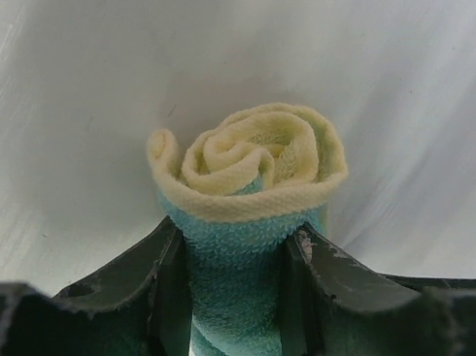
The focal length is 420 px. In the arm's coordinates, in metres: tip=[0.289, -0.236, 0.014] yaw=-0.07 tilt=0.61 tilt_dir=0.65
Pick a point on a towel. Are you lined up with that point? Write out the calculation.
Towel: pixel (253, 180)
Going straight down, the gripper lands at: (224, 196)
Gap right in the picture ≈ -0.008 m (as if seen from straight overhead; perspective puts the point's pixel right of the landing spot)
Gap up in the picture ≈ 0.028 m
Picture right, in the arm's axes = (cos(yaw), sin(yaw)) = (cos(-0.07), sin(-0.07)) = (0.998, -0.070)
Picture up, in the arm's axes = (-sin(yaw), cos(yaw)) = (0.070, 0.998)
Move = gap right · picture right + gap up · picture up = -0.008 · (0.998, -0.070) + 0.028 · (0.070, 0.998) = (-0.006, 0.029) m
Goal = tip + move = (0.289, -0.236) + (-0.006, 0.029) = (0.283, -0.207) m
Distance to move = √((-0.006)² + 0.029²) = 0.030 m
Lined up (within 0.02 m)? 0.030 ≥ 0.02, so no
